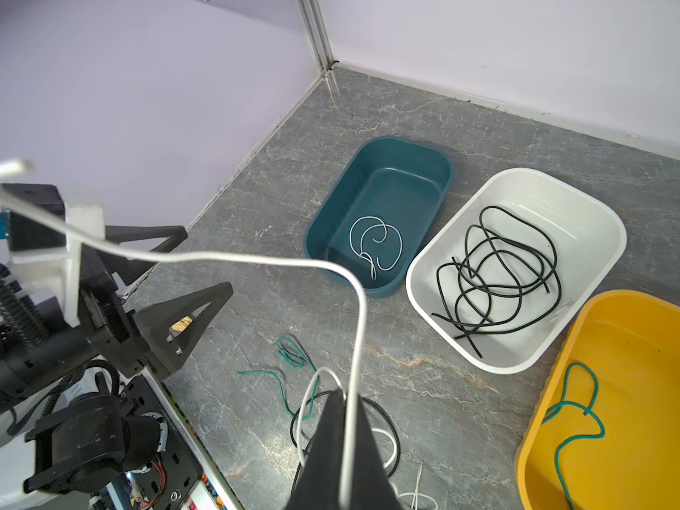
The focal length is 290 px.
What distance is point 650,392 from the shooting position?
311mm

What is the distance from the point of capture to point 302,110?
666 mm

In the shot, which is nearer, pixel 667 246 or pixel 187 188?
pixel 667 246

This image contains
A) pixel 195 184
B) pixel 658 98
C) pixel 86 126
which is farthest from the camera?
pixel 195 184

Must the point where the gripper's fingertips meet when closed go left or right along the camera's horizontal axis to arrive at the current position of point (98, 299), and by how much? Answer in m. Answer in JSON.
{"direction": "left", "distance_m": 0.190}

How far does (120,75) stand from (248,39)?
25.7 cm

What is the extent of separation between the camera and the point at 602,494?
0.292 meters

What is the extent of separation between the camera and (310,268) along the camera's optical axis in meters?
0.489

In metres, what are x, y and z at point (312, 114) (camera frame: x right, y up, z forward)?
(-0.063, 0.306, 0.651)

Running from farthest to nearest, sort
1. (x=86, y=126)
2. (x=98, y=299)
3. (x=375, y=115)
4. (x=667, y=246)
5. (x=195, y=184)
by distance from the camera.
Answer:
(x=195, y=184)
(x=375, y=115)
(x=86, y=126)
(x=667, y=246)
(x=98, y=299)

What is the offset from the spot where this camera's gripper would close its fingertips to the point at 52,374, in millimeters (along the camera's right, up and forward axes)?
(-216, -37, 124)

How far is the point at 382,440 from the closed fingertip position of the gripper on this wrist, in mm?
321

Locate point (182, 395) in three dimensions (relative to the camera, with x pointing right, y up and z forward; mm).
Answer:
(-249, -207, 461)

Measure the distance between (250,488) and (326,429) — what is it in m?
0.407

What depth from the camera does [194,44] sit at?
1.683ft

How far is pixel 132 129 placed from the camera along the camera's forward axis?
499mm

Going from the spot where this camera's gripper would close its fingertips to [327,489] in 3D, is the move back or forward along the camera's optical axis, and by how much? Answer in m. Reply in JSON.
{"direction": "back", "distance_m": 0.036}

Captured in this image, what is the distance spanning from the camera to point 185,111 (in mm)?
552

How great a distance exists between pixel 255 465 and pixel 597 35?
2.379 ft

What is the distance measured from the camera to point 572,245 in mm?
383

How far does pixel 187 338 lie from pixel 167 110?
46.2 cm

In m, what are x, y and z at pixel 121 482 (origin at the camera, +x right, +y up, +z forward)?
(-0.322, -0.313, 0.434)

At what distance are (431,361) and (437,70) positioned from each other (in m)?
0.529

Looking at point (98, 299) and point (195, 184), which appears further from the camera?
point (195, 184)

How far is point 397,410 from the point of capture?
1.220ft

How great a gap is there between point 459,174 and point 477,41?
22.3cm
